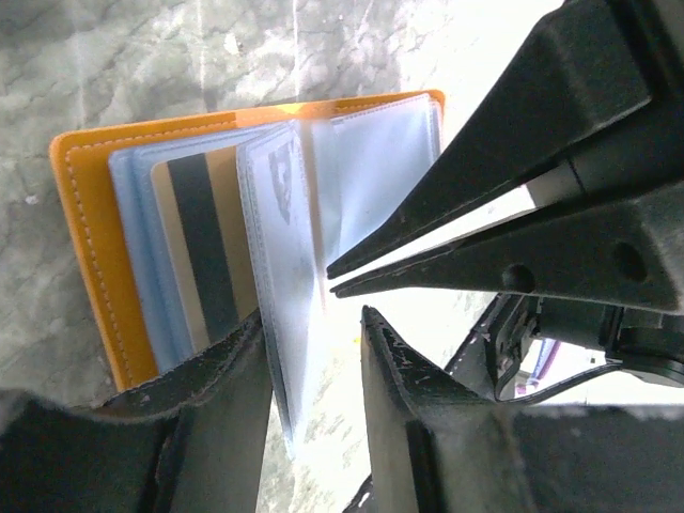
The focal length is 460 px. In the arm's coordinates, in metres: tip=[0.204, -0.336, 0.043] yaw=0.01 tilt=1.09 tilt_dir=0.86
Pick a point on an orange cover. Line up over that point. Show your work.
Orange cover: at (82, 149)
Going straight down, the gripper lands at: (302, 309)
Gap right in the picture ≈ -0.061 m
Gap up in the picture ≈ 0.049 m
Picture right, in the arm's axes = (cos(yaw), sin(yaw)) = (cos(0.01), sin(0.01)) = (1.000, 0.010)
Picture up, in the arm's axes = (-sin(yaw), cos(yaw)) = (-0.010, 1.000)
Move = gap right * picture right + gap up * picture up = -0.061 * (1.000, 0.010) + 0.049 * (-0.010, 1.000) = (-0.061, 0.048) m
Target = tip + move = (0.204, -0.336) + (-0.061, 0.048) = (0.143, -0.288) m
Distance to move = sqrt((-0.061)^2 + 0.048^2) = 0.078 m
Lined up already (within 0.02 m)? 0.078 >= 0.02, so no
